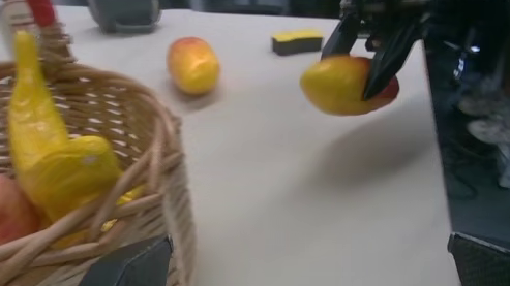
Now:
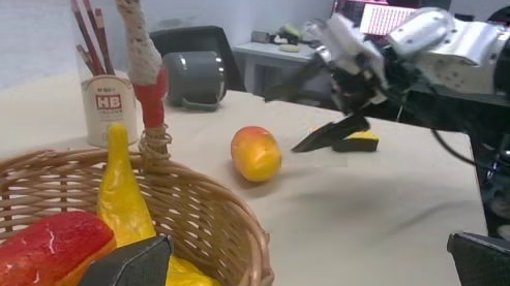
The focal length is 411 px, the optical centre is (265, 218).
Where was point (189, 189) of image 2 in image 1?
[104, 93]
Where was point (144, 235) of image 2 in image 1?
[56, 140]
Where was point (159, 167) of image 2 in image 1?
[66, 72]
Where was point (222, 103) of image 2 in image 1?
[160, 24]
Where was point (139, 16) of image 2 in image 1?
out of view
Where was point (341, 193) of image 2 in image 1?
[286, 95]
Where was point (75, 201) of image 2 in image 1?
out of view
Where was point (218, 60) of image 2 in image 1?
out of view
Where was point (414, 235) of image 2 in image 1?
[359, 125]
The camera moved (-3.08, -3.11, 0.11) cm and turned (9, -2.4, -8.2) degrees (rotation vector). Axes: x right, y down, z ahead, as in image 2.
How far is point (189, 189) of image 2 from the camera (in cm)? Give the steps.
Match in image 1: (104, 93)
Lens distortion: small
Without the rotation = (104, 93) rotated by (-9, 2.4, 8.2) degrees = (143, 143)
Parallax in x = 143 − 189 = -46 px
Pixels from centre = 143 − 265 = -122 px
Depth = (focal length × move right − pixels from centre × move ahead) ÷ parallax = (411 × (-3.08) − (-122) × 0.11) ÷ (-46) = (-1265.88 − (-13.42)) ÷ (-46) = -1252.46 ÷ (-46) = 27.2 cm
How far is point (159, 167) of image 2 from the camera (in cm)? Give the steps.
Match in image 1: (66, 72)
Lens distortion: small
Without the rotation = (66, 72) rotated by (-9, 2.4, 8.2) degrees = (112, 120)
Parallax in x = 112 − 159 = -47 px
Pixels from centre = 112 − 265 = -153 px
Depth = (focal length × move right − pixels from centre × move ahead) ÷ parallax = (411 × (-3.08) − (-153) × 0.11) ÷ (-47) = (-1265.88 − (-16.83)) ÷ (-47) = -1249.05 ÷ (-47) = 26.6 cm
